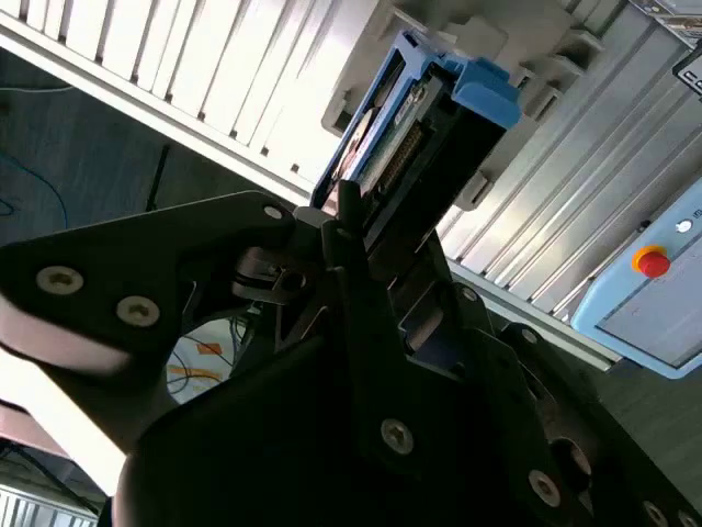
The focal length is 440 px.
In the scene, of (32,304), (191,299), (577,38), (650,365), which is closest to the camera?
(32,304)

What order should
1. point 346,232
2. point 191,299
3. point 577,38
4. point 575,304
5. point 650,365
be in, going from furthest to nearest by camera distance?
point 650,365, point 575,304, point 577,38, point 346,232, point 191,299

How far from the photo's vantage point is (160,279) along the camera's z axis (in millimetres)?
77

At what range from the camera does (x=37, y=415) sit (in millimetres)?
70

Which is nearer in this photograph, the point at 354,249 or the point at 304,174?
the point at 354,249

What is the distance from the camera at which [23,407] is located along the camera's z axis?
0.075m

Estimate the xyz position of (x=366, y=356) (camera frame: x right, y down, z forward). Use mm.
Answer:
(3, 17, 79)

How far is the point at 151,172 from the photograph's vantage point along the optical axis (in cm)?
30.7

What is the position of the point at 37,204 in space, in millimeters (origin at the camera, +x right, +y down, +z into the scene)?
(-237, -43, 325)

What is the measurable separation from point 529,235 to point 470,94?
0.704 feet

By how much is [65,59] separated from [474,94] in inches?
10.99

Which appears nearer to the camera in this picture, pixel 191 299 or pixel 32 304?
pixel 32 304

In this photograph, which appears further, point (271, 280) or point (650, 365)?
point (650, 365)

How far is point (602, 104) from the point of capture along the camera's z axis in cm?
25.6

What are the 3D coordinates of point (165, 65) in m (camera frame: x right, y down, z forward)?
(-0.115, -0.122, 0.268)

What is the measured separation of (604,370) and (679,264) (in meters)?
0.110

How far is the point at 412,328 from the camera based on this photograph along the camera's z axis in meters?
0.130

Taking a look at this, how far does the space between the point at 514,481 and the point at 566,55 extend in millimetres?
253

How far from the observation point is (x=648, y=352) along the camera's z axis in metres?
0.352

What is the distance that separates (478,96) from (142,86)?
24.5cm

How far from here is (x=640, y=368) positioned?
14.32 inches

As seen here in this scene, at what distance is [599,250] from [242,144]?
10.17 inches

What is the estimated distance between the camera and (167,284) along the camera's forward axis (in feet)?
0.253
